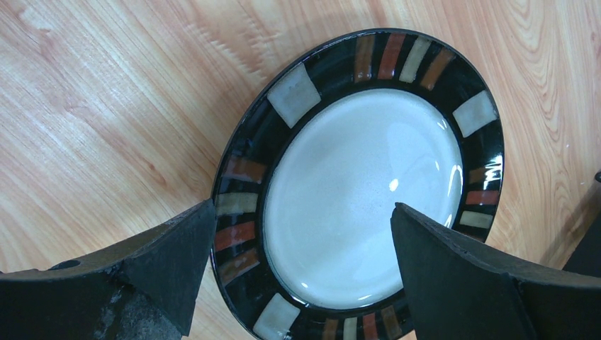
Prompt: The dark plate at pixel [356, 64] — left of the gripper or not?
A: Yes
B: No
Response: B: No

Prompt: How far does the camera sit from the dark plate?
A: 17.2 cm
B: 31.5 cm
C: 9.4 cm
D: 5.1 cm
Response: A: 17.2 cm

